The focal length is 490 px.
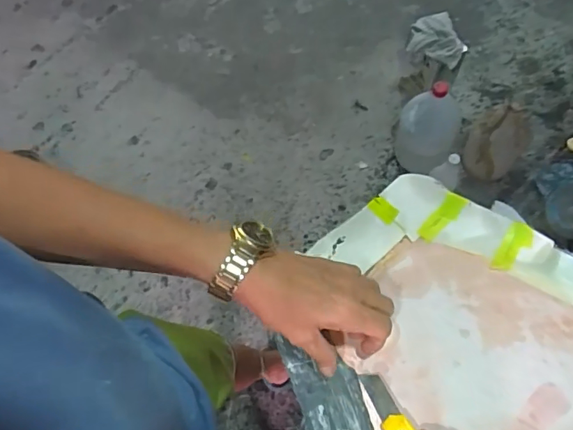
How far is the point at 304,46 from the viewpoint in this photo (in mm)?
1746

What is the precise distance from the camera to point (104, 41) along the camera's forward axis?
176.5 cm

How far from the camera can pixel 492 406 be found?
1.345 ft

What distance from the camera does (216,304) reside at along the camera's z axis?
4.581ft

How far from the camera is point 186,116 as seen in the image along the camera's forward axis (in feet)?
5.41

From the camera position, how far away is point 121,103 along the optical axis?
1.70 m

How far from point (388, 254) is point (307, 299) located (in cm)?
14.4

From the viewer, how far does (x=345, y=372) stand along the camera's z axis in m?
0.43

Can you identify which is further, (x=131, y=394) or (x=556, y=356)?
(x=556, y=356)

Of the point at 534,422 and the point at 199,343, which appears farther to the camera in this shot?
the point at 199,343

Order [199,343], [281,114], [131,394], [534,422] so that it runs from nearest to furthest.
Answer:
[131,394] < [534,422] < [199,343] < [281,114]

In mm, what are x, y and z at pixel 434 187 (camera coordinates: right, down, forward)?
(152, -27, 495)

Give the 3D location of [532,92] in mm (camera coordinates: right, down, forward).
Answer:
(820, -400, 1619)

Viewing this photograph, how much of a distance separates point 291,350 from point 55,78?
1596mm

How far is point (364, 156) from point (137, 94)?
0.80 metres

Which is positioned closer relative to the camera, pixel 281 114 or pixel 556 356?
pixel 556 356

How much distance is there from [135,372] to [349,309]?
172 millimetres

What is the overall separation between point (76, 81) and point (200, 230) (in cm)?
155.8

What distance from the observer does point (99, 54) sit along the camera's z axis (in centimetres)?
174.4

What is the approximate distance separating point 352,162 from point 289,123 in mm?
256

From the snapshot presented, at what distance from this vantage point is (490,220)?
47.8cm

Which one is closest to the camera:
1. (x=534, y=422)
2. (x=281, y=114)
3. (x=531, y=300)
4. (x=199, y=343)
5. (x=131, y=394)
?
(x=131, y=394)

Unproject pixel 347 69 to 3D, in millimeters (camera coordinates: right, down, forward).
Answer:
(212, -490, 1706)
